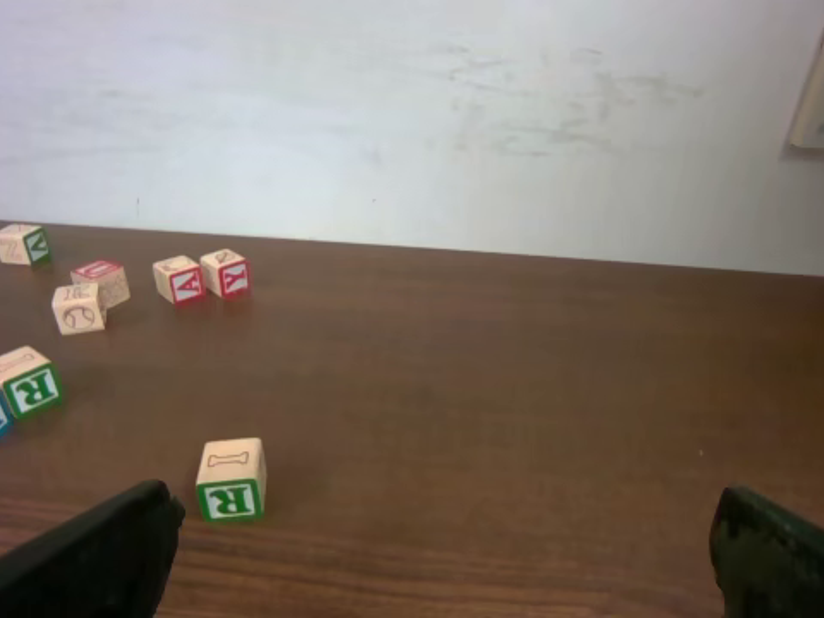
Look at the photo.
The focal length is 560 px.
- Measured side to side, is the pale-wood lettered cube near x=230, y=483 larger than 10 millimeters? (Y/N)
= Y
